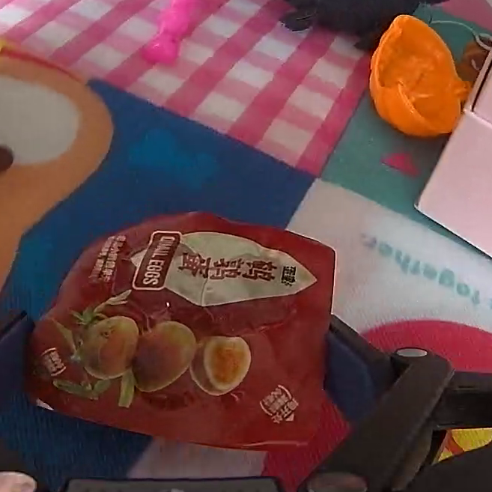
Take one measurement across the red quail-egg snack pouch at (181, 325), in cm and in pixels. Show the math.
True size ≈ 6.4 cm
Edges: (52, 304), (325, 350)
Size in pixels = √((325 − 52)² + (350 − 304)²) = 277 px
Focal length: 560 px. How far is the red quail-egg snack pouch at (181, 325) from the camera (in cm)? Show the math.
Distance from the camera = focal length × true size / size in pixels = 560 × 6.4 / 277 = 12.9 cm
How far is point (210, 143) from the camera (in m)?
0.22
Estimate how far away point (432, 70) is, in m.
0.23
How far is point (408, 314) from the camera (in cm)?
17.3
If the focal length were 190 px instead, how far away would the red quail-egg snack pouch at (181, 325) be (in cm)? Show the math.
Distance from the camera = focal length × true size / size in pixels = 190 × 6.4 / 277 = 4.4 cm
